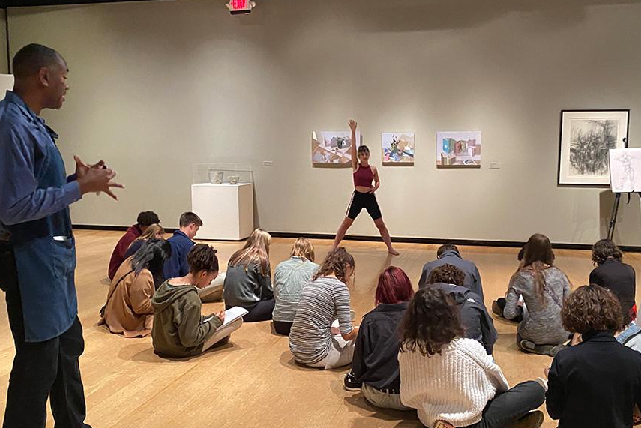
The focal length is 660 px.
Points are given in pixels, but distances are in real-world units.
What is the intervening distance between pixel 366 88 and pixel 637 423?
7965 millimetres

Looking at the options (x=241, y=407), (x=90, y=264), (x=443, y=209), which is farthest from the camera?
(x=443, y=209)

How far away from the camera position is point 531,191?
10556 millimetres

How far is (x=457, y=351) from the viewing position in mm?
3430

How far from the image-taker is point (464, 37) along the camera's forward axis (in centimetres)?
1055

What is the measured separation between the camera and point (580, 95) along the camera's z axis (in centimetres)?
1020

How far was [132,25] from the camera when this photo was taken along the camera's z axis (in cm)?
1209

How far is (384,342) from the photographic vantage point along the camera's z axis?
3.99m

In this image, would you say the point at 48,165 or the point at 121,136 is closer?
the point at 48,165

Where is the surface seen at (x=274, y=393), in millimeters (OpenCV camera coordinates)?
(-305, 1199, 4410)

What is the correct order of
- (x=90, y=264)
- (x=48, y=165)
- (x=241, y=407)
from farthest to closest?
(x=90, y=264)
(x=241, y=407)
(x=48, y=165)

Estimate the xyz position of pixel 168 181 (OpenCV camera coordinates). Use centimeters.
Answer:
(-279, -61, 1218)

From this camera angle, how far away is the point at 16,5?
498 inches

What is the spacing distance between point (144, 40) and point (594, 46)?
763 cm

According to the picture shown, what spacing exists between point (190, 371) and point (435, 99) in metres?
7.22

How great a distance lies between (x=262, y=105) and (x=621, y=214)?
20.1 ft

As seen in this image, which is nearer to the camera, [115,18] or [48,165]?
[48,165]

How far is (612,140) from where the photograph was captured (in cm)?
1009

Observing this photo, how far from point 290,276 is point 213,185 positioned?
20.1 feet

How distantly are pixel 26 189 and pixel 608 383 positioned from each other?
8.68 ft

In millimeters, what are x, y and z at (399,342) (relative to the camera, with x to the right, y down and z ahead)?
(435, 709, 3658)

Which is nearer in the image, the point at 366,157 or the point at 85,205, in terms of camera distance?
the point at 366,157

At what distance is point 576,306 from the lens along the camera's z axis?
3052 millimetres
